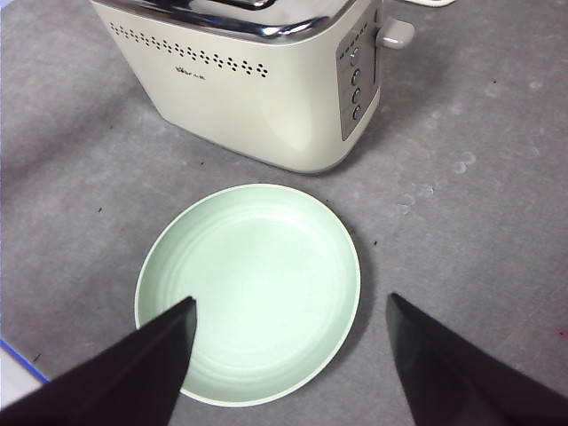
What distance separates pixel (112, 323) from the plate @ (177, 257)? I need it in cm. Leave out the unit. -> 8.4
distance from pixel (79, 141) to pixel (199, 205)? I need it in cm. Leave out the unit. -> 22.2
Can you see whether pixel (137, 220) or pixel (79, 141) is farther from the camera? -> pixel (79, 141)
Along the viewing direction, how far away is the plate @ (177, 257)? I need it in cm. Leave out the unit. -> 38.1
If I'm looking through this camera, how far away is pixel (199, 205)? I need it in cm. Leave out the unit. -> 39.6
